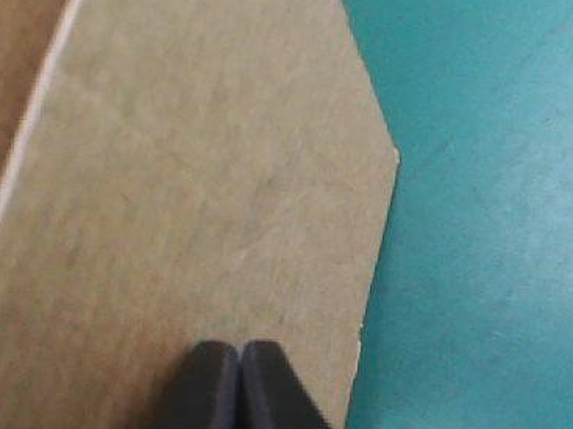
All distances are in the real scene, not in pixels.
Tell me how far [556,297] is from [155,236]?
0.161 metres

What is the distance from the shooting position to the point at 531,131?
0.800 feet

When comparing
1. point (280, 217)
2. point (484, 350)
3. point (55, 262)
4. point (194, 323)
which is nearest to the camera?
point (55, 262)

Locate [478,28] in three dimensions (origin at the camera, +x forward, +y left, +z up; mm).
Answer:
(253, -61, 60)

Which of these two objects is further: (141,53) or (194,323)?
(194,323)

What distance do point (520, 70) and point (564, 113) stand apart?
0.062ft

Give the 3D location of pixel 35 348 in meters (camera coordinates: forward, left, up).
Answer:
(0.089, 0.029, -0.016)

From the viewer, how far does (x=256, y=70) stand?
133 mm

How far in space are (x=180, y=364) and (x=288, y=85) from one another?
0.057 metres

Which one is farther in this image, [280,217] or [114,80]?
[280,217]

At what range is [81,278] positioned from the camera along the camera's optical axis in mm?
95

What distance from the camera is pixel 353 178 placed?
8.05 inches

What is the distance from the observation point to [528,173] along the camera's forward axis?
24.3 centimetres

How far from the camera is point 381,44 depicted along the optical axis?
264 mm

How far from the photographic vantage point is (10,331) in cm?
8.5

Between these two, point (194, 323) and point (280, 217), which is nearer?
point (194, 323)

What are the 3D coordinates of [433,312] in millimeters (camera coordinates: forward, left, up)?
(247, -46, -31)

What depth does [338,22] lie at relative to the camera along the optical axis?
0.550 feet

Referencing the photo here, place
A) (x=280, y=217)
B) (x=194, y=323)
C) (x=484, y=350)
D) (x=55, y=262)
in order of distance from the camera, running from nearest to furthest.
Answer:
(x=55, y=262), (x=194, y=323), (x=280, y=217), (x=484, y=350)

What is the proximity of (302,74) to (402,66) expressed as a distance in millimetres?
116

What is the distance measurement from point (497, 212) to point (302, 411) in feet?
0.533

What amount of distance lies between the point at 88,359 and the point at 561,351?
0.172m

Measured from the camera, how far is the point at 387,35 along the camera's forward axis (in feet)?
0.864
